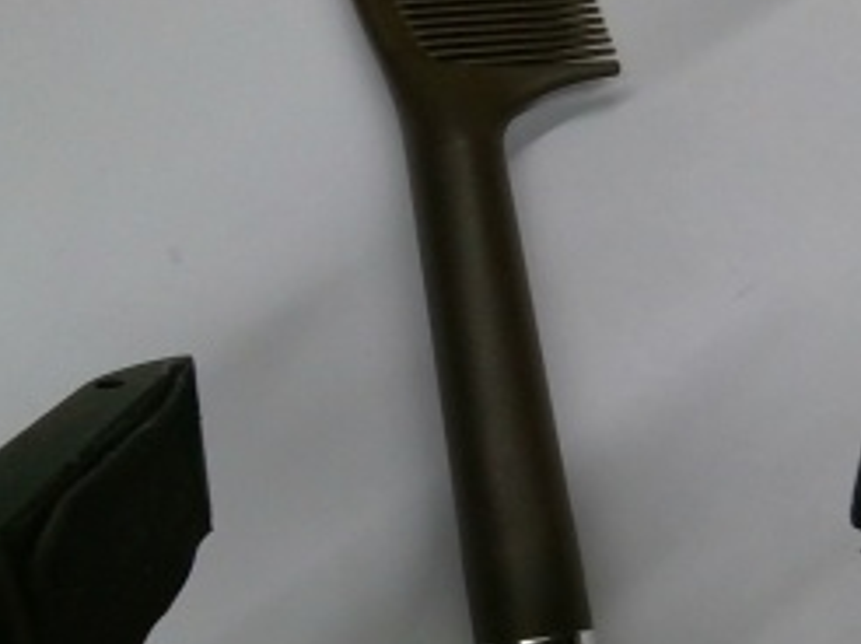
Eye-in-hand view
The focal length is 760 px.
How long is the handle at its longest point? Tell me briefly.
Around 9.2cm long.
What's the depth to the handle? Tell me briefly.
12.1cm, roughly.
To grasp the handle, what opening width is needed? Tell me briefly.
About 1.8cm.
